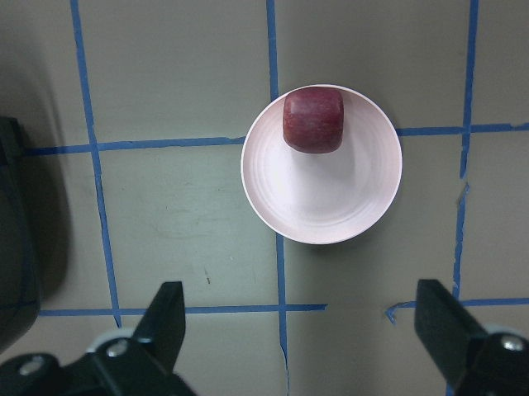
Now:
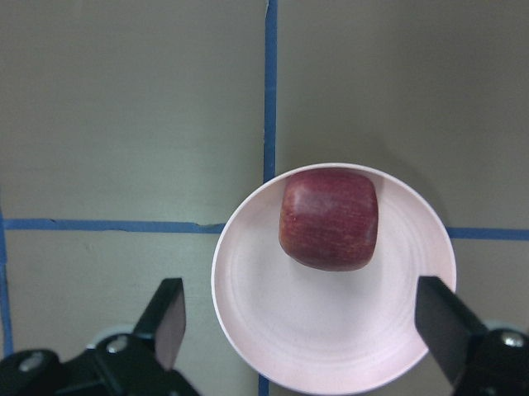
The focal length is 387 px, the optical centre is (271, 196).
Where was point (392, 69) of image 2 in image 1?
[352, 21]
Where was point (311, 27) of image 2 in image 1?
out of view
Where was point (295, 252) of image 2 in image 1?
[293, 139]
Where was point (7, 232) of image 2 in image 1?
[100, 152]
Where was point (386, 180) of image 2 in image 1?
[351, 94]
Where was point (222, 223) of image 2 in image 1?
[245, 135]
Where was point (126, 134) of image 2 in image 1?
[176, 79]
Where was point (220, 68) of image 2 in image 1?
[237, 29]
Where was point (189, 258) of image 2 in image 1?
[224, 162]
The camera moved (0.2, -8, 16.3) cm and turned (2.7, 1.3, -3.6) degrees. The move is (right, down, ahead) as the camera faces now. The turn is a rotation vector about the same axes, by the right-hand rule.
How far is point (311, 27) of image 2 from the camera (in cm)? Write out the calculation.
In image 1: out of view, so can't triangulate
Depth ≈ 30.9 cm
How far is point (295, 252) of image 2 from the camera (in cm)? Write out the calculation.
In image 1: (293, 139)
Lens distortion: small
Corrected for the turn = (293, 139) rotated by (-2.7, -1.3, 3.6) degrees = (287, 159)
Shift in y = 159 - 252 = -93 px
Pixels from centre = 159 - 196 = -37 px
Depth = (focal length · move down - pixels from centre · move ahead) / shift = (387 · (-8) - (-37) · 16.3) / (-93) = (-3096 - (-603.1)) / (-93) = -2492.9 / (-93) = 26.8 cm
